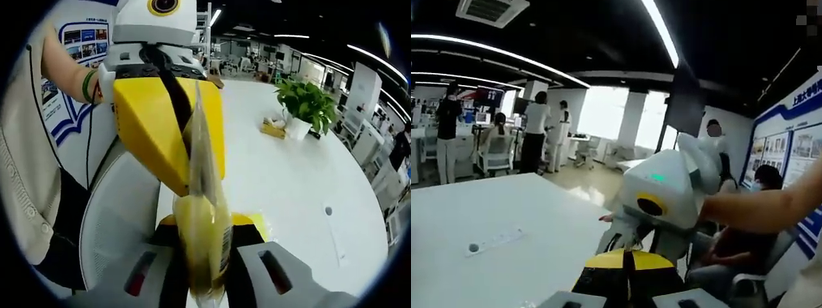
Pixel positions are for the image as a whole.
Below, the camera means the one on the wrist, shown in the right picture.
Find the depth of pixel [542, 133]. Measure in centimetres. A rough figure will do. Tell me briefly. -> The distance from the camera to pixel [542, 133] is 267 centimetres.
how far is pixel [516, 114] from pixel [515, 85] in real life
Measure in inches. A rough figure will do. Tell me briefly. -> The vector from pixel [515, 85] to pixel [516, 114] has a length of 161 inches.
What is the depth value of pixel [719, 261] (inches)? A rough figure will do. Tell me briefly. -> The camera is separated from pixel [719, 261] by 31 inches.
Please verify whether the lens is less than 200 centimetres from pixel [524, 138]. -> no
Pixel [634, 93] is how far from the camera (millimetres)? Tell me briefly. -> In this image, the depth of pixel [634, 93] is roughly 5241 millimetres.
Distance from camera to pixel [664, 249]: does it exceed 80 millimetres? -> yes
